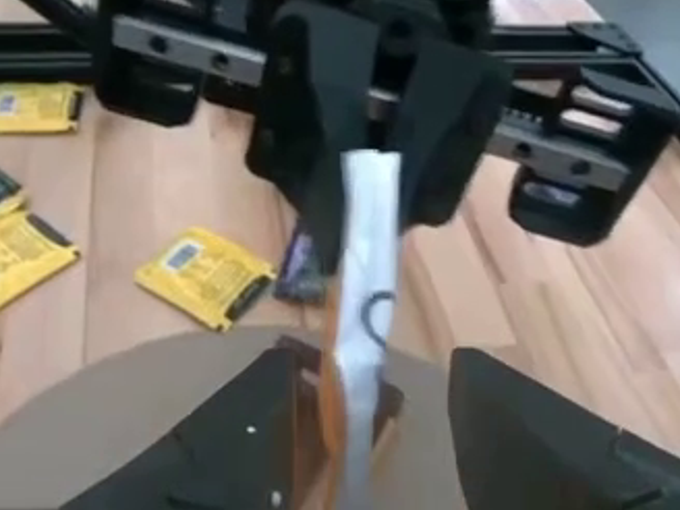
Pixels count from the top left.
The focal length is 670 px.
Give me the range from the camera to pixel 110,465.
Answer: Roughly 0.347 meters.
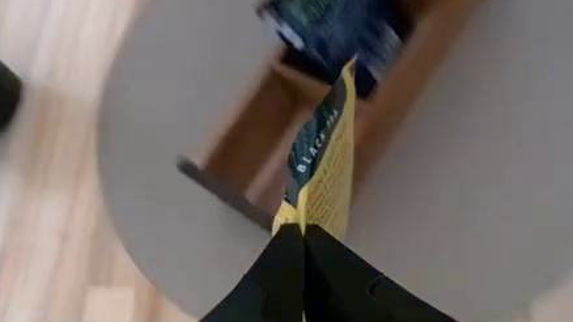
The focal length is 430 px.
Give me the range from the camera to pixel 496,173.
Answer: Roughly 0.240 meters.
